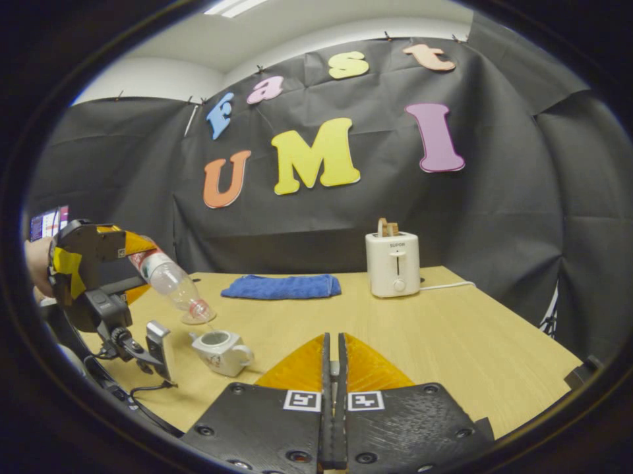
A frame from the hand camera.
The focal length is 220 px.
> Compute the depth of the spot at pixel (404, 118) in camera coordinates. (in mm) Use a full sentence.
From where the picture was taken, the spot at pixel (404, 118) is about 588 mm away.
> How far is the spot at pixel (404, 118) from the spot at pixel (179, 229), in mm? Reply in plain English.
Straight-line distance, the spot at pixel (404, 118) to the spot at pixel (179, 229): 1295 mm.
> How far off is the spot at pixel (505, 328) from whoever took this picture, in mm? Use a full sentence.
The z-distance from the camera to the spot at pixel (505, 328) is 207 mm.
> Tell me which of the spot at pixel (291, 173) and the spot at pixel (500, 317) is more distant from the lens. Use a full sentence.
From the camera's viewpoint, the farther of the spot at pixel (291, 173) and the spot at pixel (500, 317) is the spot at pixel (291, 173).
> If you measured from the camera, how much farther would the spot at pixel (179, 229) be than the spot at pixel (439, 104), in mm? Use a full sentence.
The distance from the camera to the spot at pixel (179, 229) exceeds that to the spot at pixel (439, 104) by 560 mm.
